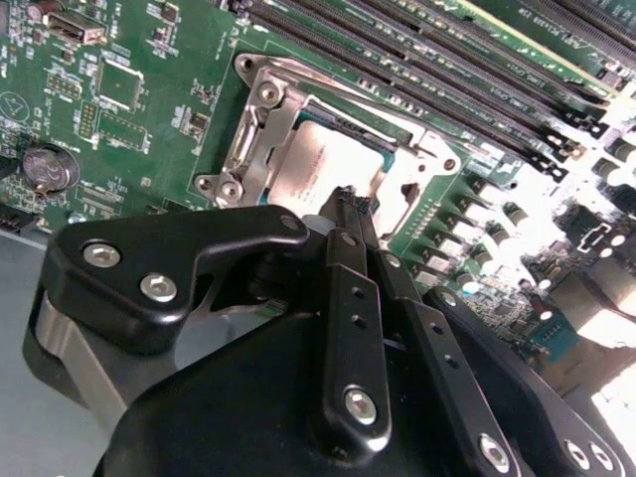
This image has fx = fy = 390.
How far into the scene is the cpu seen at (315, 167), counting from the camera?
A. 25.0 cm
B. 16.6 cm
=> B
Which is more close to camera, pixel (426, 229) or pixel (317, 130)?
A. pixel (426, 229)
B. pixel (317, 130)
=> B
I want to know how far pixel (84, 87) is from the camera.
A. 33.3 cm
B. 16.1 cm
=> B
